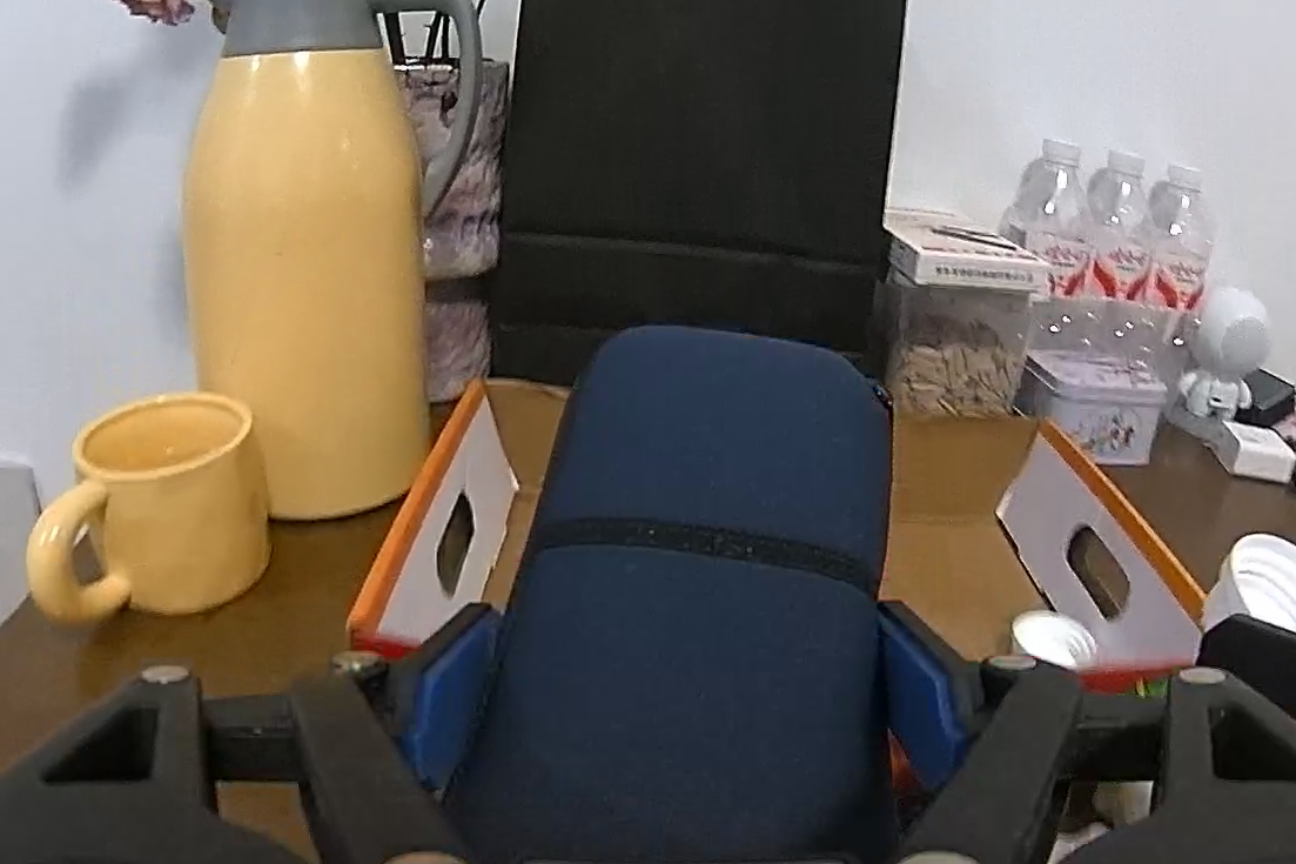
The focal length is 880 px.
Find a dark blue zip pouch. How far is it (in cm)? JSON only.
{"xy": [703, 575], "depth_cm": 13.7}
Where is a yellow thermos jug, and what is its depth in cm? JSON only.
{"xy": [303, 296], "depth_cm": 40.9}
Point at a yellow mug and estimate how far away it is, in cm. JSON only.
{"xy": [154, 517], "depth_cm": 33.9}
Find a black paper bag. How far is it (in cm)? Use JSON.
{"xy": [703, 175], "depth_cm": 55.9}
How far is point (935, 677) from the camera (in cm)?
11.5
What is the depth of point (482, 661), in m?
0.13
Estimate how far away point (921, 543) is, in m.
0.49
